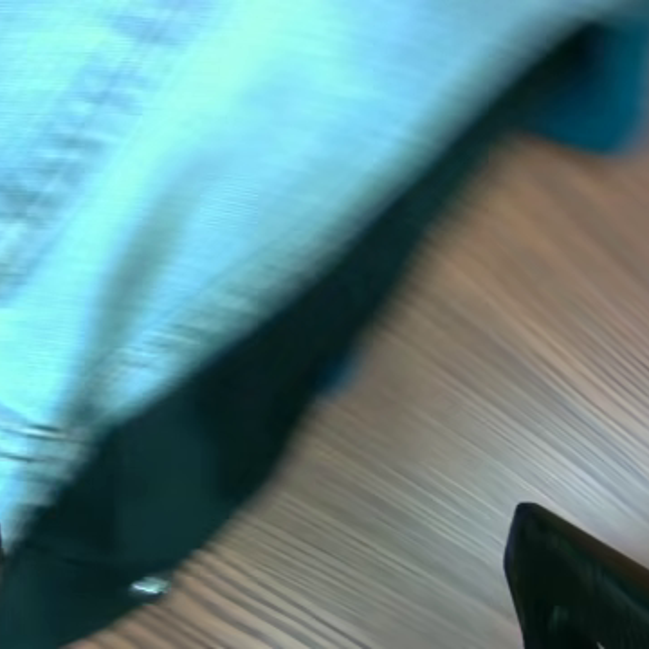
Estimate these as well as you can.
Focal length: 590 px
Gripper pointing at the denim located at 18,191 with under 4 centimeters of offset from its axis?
No.
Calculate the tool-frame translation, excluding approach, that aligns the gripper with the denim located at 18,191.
Left by 6.1 centimeters; up by 3.7 centimeters.
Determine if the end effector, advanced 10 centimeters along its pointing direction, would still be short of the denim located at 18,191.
No.
